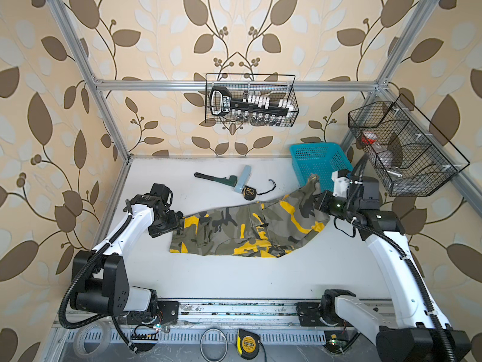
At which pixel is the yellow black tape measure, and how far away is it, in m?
(247, 344), 0.677 m
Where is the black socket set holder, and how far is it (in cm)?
(221, 103), 86.6 cm
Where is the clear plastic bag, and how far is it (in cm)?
(385, 158), 81.5 cm
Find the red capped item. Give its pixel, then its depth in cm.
(369, 138), 82.1 cm
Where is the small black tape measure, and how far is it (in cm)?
(249, 193), 103.9 cm
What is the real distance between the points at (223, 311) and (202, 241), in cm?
25.1
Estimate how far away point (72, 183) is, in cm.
83.0
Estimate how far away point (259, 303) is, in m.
0.788
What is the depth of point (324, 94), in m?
0.988
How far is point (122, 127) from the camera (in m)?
1.119
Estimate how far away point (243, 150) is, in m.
1.239
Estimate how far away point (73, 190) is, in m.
0.835
